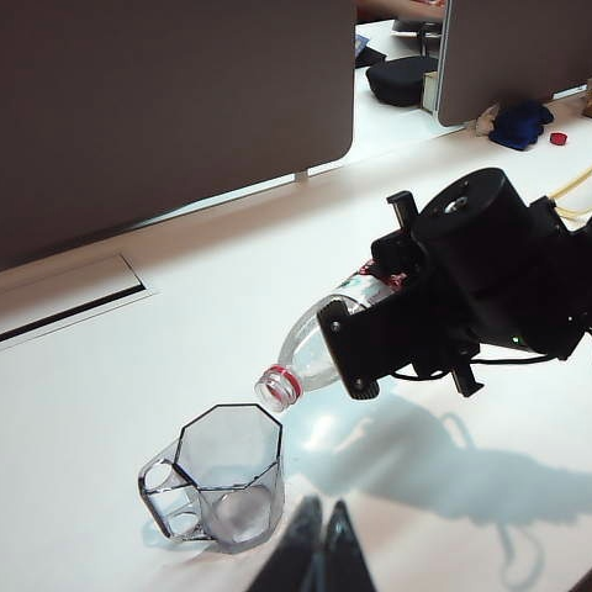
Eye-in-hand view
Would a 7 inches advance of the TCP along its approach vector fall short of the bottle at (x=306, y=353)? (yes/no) yes
